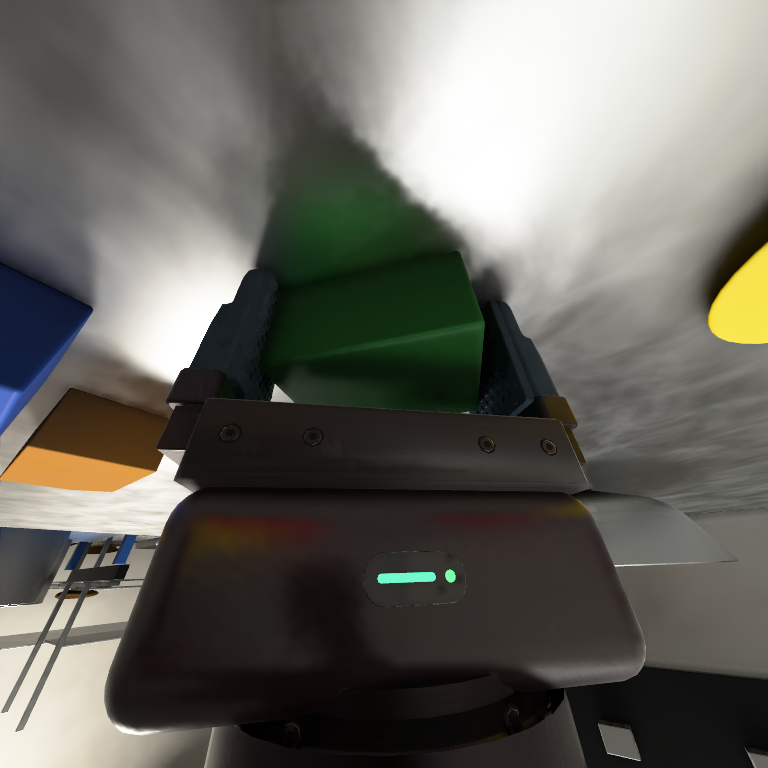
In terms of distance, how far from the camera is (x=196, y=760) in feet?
11.044

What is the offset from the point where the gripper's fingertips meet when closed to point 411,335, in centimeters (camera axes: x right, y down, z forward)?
(1.0, 1.5, -4.6)

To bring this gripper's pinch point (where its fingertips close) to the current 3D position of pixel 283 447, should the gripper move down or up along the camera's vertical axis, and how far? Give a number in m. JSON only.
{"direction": "down", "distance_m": 0.044}

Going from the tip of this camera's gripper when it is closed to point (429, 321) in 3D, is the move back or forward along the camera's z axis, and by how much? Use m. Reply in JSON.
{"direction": "back", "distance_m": 0.045}

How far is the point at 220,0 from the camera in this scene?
5.6 cm

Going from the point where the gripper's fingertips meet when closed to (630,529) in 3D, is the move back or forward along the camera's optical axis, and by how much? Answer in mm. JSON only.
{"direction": "forward", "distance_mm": 170}

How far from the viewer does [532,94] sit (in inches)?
2.71

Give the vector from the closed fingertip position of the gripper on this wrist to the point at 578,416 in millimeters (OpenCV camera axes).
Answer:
(159, 56, 92)

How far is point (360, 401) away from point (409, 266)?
0.055m

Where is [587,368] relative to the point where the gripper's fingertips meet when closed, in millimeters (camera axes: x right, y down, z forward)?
(126, 21, 38)

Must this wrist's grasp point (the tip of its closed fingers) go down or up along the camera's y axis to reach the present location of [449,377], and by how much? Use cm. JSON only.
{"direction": "down", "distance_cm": 2.8}

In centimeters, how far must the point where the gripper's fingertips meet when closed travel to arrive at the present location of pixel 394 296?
3.4

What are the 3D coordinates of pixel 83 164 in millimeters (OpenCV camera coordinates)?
(-86, -63, 78)

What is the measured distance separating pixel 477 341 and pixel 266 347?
71 millimetres

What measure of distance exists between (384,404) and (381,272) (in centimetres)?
5.2

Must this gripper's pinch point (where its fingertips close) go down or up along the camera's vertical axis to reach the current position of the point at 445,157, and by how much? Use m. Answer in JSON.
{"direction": "up", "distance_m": 0.036}

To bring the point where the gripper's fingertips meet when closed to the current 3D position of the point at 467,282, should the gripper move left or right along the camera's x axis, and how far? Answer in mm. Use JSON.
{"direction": "right", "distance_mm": 29}

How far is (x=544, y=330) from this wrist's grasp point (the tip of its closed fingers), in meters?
0.084

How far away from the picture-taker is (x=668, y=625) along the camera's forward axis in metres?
0.648

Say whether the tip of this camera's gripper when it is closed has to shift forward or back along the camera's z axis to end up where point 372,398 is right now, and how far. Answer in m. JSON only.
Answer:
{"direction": "back", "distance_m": 0.018}
